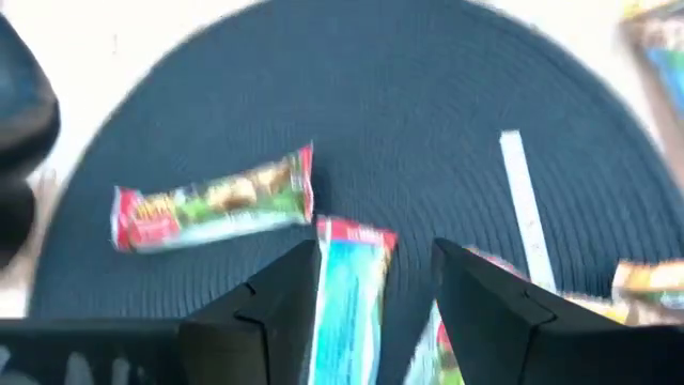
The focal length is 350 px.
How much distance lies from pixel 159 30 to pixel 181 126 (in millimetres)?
93

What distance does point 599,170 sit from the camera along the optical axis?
0.17 metres

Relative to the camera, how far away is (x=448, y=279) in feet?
0.30

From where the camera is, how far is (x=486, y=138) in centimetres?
19.0

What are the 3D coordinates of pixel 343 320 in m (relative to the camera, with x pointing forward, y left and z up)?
(0.163, 0.000, -0.059)

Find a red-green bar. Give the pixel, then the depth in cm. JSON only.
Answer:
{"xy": [215, 203], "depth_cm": 19.2}

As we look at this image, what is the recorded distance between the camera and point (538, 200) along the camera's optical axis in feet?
0.58

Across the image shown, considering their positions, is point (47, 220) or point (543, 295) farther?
point (47, 220)

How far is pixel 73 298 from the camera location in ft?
0.72

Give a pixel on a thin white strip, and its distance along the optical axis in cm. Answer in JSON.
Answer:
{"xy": [524, 203], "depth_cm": 17.7}

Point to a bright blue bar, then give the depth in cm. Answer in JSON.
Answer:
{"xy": [344, 294], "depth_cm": 16.7}

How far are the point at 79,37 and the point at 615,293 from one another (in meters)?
0.41

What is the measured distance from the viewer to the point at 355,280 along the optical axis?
0.553ft

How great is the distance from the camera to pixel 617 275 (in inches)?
6.01

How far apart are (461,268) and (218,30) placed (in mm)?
250

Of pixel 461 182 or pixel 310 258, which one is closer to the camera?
pixel 310 258

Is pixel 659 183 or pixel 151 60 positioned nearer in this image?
pixel 659 183

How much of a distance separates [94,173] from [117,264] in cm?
7.1

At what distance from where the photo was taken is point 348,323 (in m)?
0.16

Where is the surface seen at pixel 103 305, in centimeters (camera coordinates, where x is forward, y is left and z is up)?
(21.4, 15.1, -6.8)
